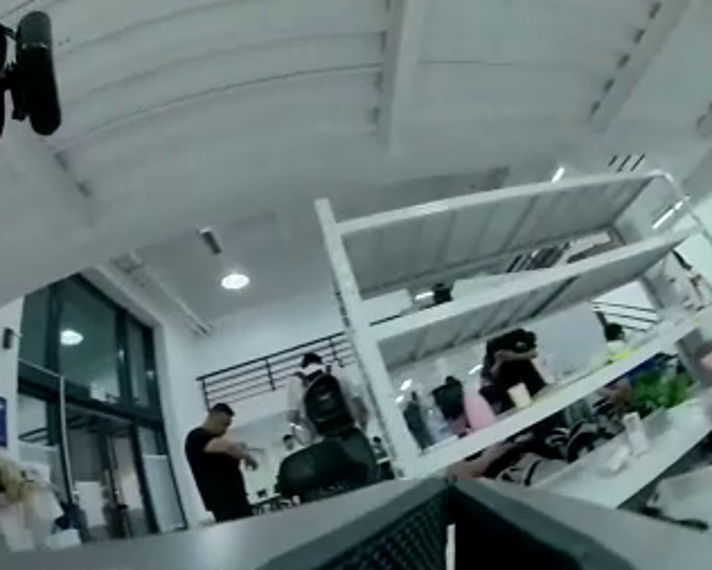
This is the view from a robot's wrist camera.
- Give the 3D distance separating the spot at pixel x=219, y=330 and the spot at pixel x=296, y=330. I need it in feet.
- about 5.5 feet
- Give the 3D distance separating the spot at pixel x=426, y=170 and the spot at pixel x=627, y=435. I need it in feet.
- about 6.3 feet
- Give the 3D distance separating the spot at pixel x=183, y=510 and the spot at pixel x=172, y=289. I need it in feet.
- about 12.2 feet
